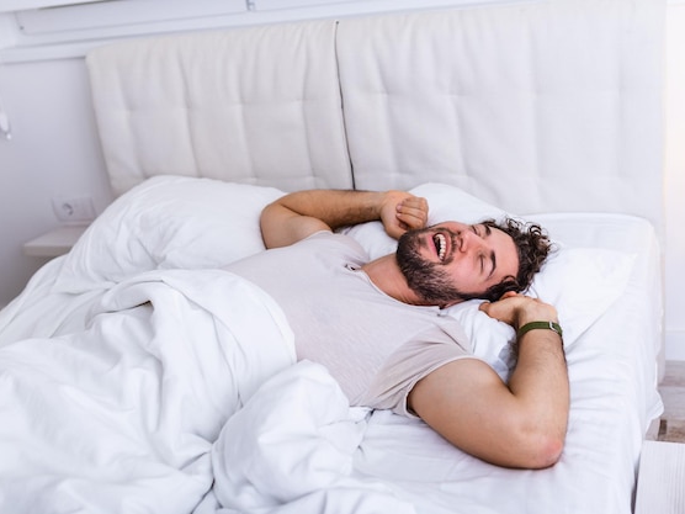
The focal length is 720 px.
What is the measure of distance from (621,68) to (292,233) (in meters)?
0.92

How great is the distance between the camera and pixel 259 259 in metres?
1.60

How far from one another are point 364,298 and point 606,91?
87 centimetres

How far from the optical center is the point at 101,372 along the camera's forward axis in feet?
4.25

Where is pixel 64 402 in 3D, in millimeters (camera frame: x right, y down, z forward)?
(-466, 244, 1207)

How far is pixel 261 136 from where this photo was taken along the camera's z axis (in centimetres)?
220

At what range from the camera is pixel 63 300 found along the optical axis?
1.98 meters

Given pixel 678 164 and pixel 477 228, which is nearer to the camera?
pixel 477 228

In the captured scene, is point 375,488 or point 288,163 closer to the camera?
point 375,488

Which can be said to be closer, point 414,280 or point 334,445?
point 334,445

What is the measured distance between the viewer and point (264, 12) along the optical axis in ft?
7.30

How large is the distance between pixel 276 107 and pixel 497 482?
135cm

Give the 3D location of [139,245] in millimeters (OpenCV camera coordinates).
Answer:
(-564, -31, 2001)

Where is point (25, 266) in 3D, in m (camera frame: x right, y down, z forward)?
(-1.28, 0.04, 2.90)

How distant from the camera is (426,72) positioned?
195 cm

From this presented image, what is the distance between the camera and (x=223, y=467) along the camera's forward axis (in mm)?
1144

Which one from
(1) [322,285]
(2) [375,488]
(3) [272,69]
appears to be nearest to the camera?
(2) [375,488]

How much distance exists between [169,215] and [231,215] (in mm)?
172

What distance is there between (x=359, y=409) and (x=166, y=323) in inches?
15.5

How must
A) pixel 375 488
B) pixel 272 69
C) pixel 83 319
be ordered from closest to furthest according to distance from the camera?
pixel 375 488 < pixel 83 319 < pixel 272 69

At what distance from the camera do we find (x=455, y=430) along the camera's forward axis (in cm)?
123

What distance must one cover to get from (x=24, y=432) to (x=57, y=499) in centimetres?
20

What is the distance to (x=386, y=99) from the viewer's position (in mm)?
2031
